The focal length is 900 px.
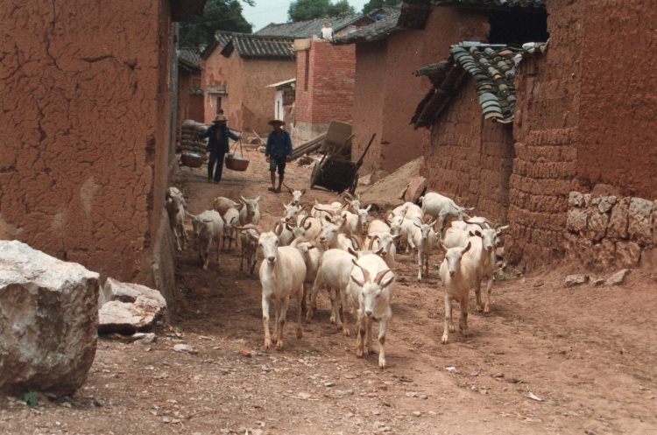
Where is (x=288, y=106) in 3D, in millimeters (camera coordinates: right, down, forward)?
(-1801, -5027, 40844)

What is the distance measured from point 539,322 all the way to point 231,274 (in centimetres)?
476

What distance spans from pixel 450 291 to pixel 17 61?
4.89m

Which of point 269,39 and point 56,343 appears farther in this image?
point 269,39

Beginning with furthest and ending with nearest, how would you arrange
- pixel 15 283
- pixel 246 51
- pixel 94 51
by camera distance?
pixel 246 51, pixel 94 51, pixel 15 283

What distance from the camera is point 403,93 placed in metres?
23.4

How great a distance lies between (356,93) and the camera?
89.5 feet

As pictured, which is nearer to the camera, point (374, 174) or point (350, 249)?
point (350, 249)

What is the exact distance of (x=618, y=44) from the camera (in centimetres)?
1028

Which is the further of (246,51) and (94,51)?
(246,51)

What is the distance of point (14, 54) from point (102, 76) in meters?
0.85

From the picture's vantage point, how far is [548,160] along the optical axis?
12094 mm

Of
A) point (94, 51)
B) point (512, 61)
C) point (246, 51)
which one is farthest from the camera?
point (246, 51)

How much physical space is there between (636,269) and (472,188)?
5.71 metres

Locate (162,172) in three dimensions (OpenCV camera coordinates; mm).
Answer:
(-2063, -555, 11234)

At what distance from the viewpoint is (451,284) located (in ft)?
30.9

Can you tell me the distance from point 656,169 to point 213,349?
5.15m

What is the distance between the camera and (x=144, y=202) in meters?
8.95

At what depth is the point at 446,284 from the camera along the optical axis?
9500mm

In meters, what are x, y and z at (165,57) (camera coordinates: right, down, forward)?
(-1.89, -1.86, 10.48)

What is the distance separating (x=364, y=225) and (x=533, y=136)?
10.3ft

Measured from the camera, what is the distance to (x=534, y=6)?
18.8 meters

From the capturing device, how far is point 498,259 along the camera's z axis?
1366 centimetres
